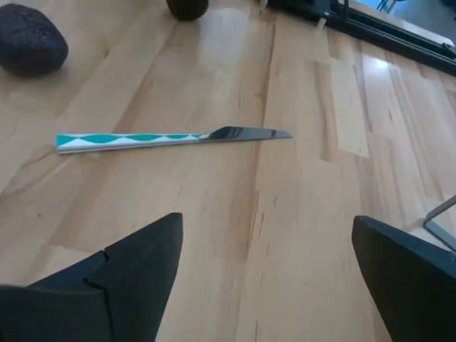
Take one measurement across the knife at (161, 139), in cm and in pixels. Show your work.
Actual span ≈ 22.3 cm
Opposite edges: (56, 144), (288, 133)
Span in the image = sqrt((288 - 56)^2 + (144 - 133)^2) = 232 px
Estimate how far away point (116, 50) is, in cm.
34.4
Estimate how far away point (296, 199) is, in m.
0.294
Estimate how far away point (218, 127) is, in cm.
31.9
